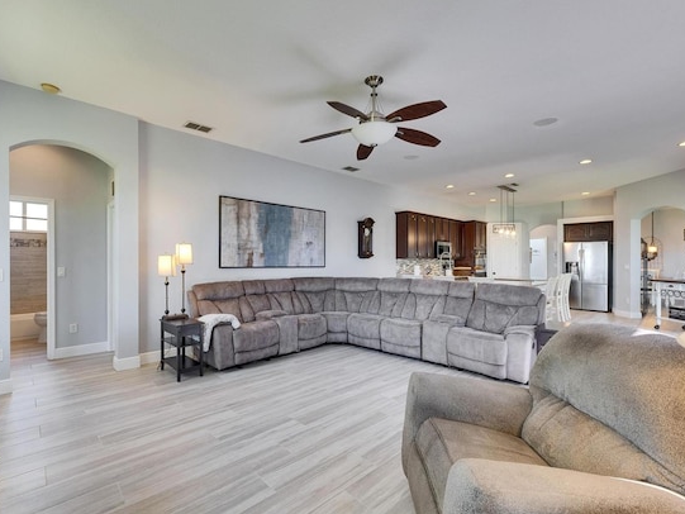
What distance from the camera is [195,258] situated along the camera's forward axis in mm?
4753

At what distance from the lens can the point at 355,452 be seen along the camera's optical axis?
240 centimetres

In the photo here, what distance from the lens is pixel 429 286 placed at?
524 centimetres

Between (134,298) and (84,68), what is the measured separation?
2409mm

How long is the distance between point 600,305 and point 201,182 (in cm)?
954

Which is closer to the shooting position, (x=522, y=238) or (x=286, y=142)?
(x=286, y=142)

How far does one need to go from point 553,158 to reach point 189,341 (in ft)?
19.9

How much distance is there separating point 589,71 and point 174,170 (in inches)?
181

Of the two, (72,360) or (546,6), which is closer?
(546,6)

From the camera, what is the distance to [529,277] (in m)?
10.6

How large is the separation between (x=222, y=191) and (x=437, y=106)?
332 centimetres

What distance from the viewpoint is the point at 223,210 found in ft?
16.5

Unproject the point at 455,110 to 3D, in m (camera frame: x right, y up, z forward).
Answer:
(1.23, 1.61, 3.98)

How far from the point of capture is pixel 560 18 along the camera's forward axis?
2487 millimetres

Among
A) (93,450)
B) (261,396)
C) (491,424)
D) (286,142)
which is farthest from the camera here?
(286,142)

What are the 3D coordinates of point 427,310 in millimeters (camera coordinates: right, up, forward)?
(1199, -771, 5123)

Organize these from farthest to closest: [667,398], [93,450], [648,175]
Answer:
[648,175] → [93,450] → [667,398]

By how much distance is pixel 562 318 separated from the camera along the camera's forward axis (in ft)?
23.5

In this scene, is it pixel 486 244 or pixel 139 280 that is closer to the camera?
pixel 139 280

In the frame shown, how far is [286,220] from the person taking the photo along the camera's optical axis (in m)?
5.90

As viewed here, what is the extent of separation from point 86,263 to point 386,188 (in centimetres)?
575

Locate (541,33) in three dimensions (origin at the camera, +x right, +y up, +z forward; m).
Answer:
(1.43, 1.62, 2.65)

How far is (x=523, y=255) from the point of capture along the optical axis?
10.7 m
